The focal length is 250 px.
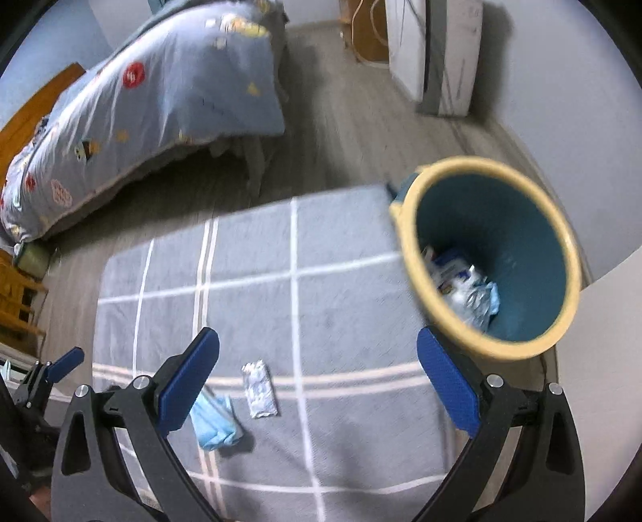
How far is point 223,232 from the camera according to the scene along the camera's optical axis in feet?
1.063

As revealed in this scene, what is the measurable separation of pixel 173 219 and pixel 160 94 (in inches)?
16.00

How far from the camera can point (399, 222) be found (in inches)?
9.77

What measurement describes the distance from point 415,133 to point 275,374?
79.5cm

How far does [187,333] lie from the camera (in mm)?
271

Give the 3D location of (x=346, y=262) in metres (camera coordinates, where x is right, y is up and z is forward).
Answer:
(0.032, 0.001, 0.271)

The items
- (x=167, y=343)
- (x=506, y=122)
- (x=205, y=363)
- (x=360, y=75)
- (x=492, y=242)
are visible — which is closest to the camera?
(x=205, y=363)

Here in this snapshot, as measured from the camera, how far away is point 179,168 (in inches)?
31.91

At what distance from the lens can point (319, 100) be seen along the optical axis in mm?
862

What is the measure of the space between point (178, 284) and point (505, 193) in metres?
0.486

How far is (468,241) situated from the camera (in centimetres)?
39.2

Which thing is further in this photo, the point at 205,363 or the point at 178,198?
the point at 178,198

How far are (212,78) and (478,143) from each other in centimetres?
81.4

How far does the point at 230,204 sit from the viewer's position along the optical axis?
66.7cm

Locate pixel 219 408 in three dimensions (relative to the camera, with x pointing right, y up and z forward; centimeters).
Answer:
(-10.0, -14.9, 20.7)

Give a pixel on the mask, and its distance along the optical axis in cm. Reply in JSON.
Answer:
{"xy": [217, 426], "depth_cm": 19.0}

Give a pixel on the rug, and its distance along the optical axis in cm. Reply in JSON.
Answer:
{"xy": [341, 305], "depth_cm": 25.2}

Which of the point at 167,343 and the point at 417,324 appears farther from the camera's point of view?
the point at 167,343

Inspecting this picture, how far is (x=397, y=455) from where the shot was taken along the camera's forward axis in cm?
17.2
